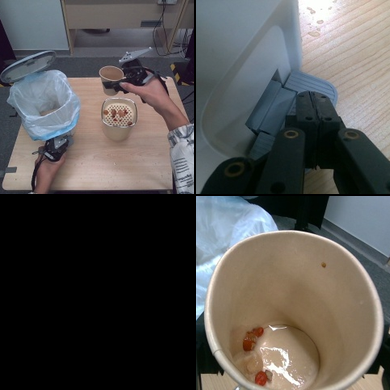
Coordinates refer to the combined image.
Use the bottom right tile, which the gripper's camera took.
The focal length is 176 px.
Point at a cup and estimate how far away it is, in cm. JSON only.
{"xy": [291, 277], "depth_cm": 12.7}
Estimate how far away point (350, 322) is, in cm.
9.1
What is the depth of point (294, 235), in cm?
9.8
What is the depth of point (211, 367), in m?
0.075
